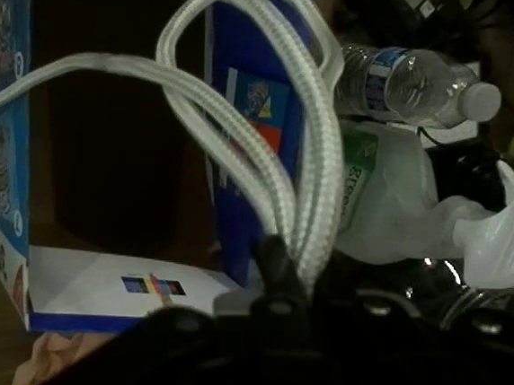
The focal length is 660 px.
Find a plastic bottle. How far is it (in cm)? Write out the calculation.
Pixel: (406, 85)
Edge pixels: (414, 124), (425, 50)
Span in the image = √((425 − 414)² + (124 − 50)²) = 75 px
Actual span ≈ 5.8 cm
Depth = focal length × actual span / span in the image = 660 × 5.8 / 75 = 51.0 cm
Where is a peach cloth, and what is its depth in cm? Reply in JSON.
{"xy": [58, 350], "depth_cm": 59.4}
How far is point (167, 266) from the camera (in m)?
0.438
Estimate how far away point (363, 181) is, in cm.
55.8
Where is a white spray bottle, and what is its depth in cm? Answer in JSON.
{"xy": [398, 224], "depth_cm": 53.1}
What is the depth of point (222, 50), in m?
0.420
